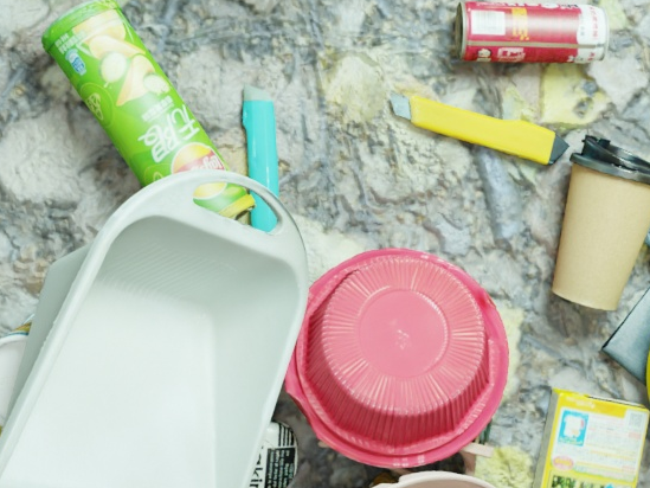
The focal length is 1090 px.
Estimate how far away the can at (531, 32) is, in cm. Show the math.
Endpoints: (455, 31), (608, 36)
Physical span ≈ 13.8 cm
Span in pixels = √((608 - 455)² + (36 - 31)²) = 153 px
Depth = focal length × physical span / span in pixels = 1090 × 13.8 / 153 = 98.3 cm
